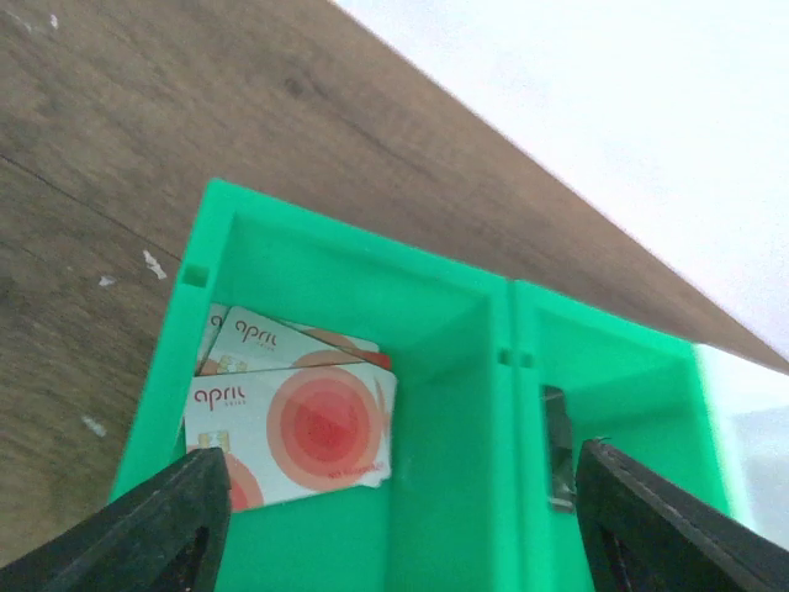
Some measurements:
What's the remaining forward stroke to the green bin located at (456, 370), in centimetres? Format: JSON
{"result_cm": 9.7}
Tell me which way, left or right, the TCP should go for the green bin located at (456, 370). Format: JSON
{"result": "right"}
